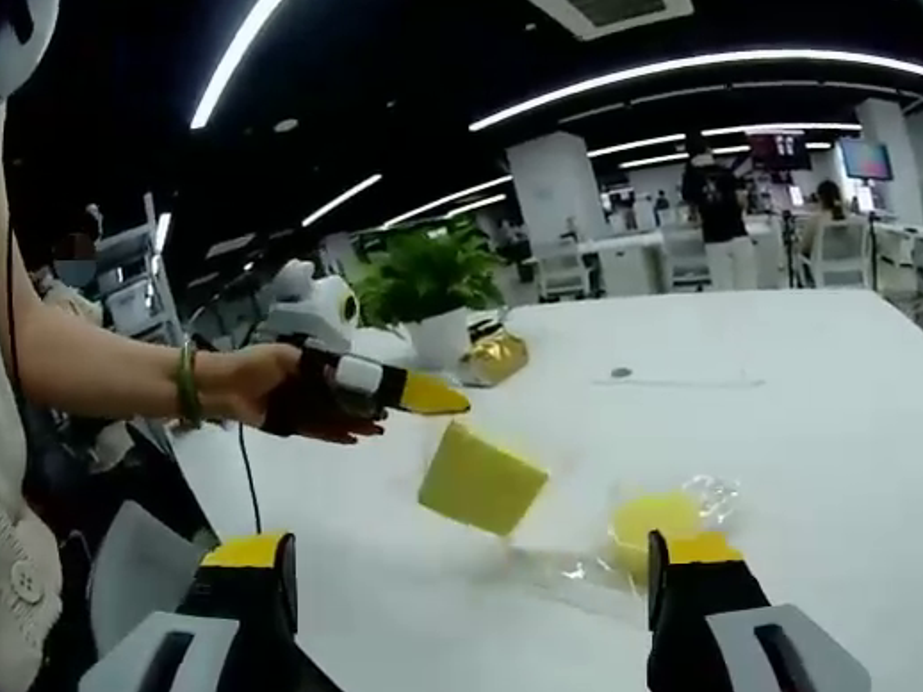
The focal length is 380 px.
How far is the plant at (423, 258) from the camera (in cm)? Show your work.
Actual span ≈ 20.4 cm
Edges: (418, 228), (434, 314)
Apparent span = √((434 - 418)² + (314 - 228)²) = 87 px
Depth = focal length × actual span / apparent span = 380 × 20.4 / 87 = 89.1 cm
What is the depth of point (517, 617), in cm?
24.8
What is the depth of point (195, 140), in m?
2.177
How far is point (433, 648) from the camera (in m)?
0.235
